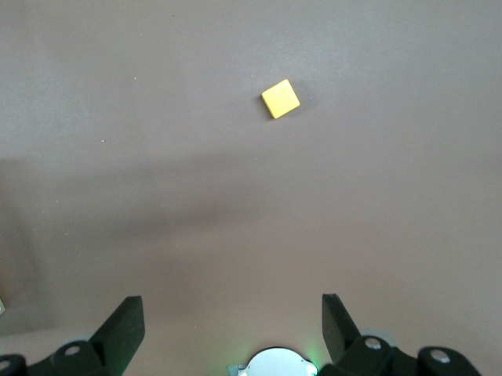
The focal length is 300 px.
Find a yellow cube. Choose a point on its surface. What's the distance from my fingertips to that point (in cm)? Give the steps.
Where the fingertips would meet: pixel (233, 299), depth ≈ 16.4 cm
Yellow cube: pixel (281, 99), depth ≈ 52.7 cm
Forward = object depth - fingertip depth = 52.7 - 16.4 = 36.3 cm
Right of the fingertips ≈ 6.0 cm
Down from the fingertips ≈ -21.5 cm
Distance = √(forward² + right² + down²) = √(36.3² + 6.0² + (-21.5)²) = 42.6 cm
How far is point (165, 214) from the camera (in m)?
0.618
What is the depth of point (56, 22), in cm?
52.9
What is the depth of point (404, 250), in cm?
63.7
